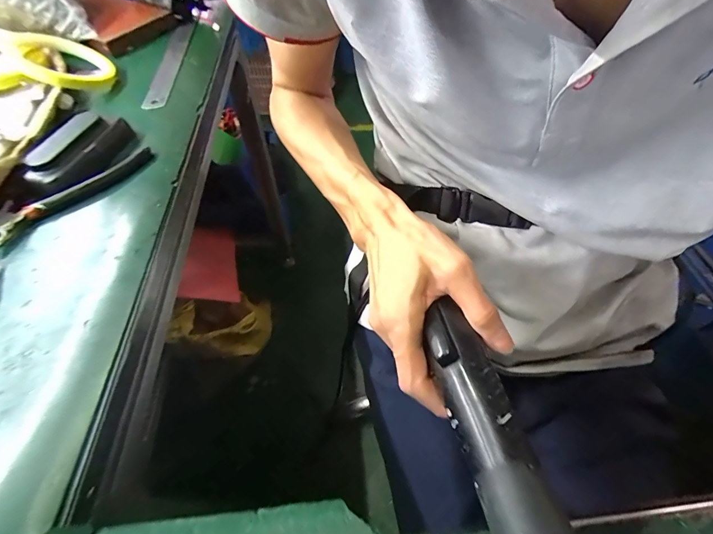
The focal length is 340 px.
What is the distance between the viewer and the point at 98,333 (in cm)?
24.0

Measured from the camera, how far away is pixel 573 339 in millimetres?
295

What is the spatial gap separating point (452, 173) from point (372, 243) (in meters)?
0.098

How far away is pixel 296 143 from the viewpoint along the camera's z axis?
344 mm

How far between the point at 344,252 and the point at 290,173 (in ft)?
0.998

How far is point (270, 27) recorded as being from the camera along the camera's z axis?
0.257m

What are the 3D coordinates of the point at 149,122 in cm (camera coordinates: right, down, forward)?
(-21.8, -15.3, 36.4)

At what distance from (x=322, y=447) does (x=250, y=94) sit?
840mm

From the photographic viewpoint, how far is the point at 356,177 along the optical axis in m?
0.283

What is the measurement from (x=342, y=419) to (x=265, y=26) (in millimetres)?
892

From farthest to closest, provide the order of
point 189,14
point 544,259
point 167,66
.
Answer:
point 189,14 > point 167,66 > point 544,259

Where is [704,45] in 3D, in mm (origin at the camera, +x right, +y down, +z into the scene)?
(175, -111, 167)

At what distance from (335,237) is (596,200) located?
2.781 ft

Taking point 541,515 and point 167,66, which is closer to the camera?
point 541,515

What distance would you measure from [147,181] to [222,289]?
2.426 feet

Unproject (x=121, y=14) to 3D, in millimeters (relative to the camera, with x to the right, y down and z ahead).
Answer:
(-327, -353, 479)

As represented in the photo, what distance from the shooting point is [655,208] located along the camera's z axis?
0.801 feet

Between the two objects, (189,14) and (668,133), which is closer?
(668,133)

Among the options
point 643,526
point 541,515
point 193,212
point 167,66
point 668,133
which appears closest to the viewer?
point 541,515

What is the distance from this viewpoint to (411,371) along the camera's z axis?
215 millimetres

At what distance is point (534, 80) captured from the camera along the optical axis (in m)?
0.197

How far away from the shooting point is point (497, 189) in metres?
0.282

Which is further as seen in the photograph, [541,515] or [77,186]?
[77,186]
